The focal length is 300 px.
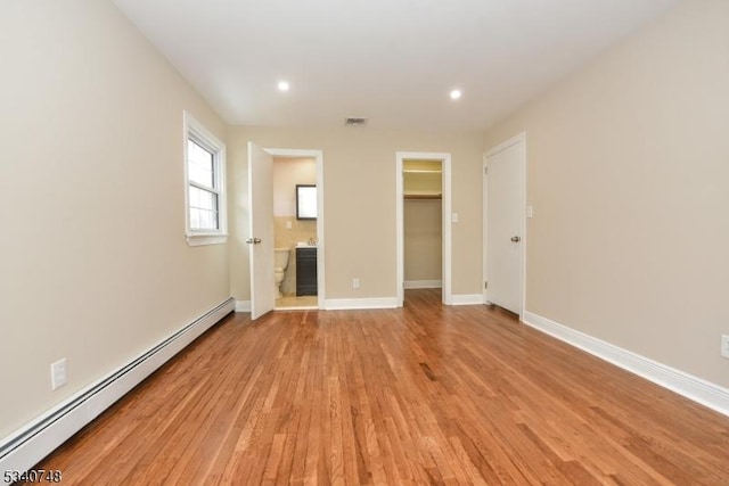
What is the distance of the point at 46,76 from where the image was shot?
1336 millimetres

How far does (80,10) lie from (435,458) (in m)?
2.72

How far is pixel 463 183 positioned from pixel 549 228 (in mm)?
1431

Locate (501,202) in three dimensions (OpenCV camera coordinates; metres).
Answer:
(1.67, -0.50, 3.68)

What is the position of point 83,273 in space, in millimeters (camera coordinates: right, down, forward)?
(-1421, 156, 1529)

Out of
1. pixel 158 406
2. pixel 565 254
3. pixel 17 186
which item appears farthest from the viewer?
pixel 565 254

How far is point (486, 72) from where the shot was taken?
2.58m

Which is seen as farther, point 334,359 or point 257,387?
point 334,359

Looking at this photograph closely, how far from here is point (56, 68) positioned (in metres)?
1.39

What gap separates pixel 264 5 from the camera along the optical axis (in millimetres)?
1795

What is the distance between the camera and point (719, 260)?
5.35 feet

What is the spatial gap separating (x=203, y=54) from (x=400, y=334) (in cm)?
284

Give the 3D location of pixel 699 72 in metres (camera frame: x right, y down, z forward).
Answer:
(1.89, -0.96, 1.71)

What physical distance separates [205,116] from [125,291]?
2025mm

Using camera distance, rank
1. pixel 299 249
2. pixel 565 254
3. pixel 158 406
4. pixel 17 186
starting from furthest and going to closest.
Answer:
pixel 299 249 > pixel 565 254 > pixel 158 406 > pixel 17 186

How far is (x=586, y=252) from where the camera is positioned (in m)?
2.47

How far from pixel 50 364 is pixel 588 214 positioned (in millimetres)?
3470

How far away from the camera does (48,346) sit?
1.33 metres

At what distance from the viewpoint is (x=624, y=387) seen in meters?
1.86

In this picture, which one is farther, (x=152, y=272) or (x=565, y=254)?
(x=565, y=254)

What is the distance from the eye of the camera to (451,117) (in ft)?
11.6

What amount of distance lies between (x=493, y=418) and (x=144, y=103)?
9.56 feet

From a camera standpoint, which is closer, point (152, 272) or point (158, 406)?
point (158, 406)
